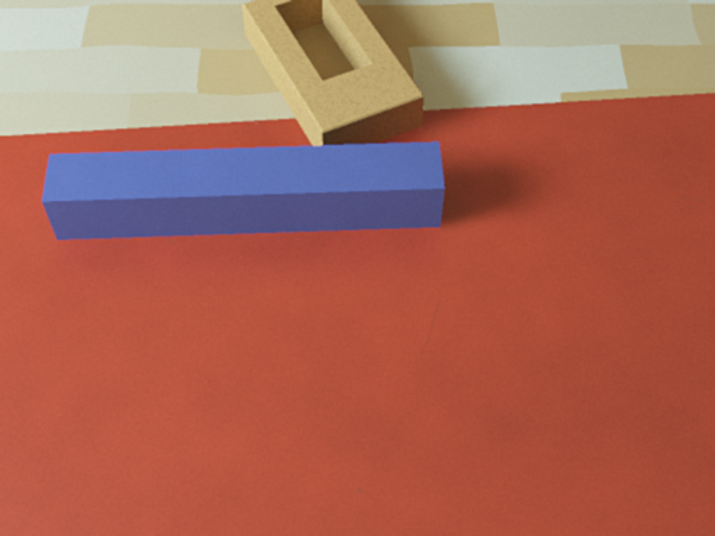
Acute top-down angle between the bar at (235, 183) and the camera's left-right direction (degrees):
2
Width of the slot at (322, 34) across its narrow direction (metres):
0.017
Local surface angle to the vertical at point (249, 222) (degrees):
0
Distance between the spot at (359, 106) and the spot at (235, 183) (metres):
0.049
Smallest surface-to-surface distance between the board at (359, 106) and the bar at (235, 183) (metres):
0.009
